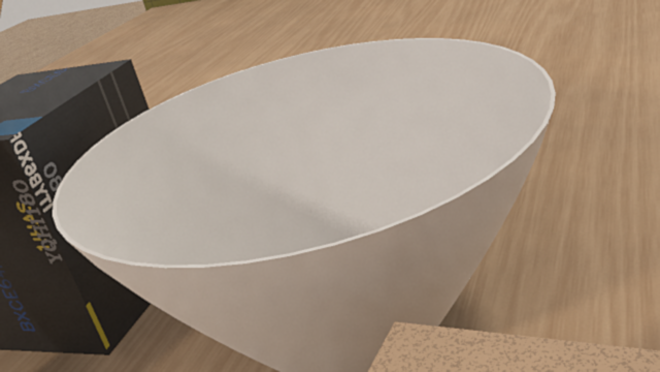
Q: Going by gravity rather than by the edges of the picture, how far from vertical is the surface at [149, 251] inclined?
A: about 31°
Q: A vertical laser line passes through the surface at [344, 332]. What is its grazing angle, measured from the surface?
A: about 31°
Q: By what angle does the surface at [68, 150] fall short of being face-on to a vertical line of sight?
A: about 90°
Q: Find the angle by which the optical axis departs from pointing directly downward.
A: about 64°
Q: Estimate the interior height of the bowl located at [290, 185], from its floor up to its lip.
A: about 3 inches
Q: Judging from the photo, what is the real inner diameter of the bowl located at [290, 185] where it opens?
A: about 7 inches
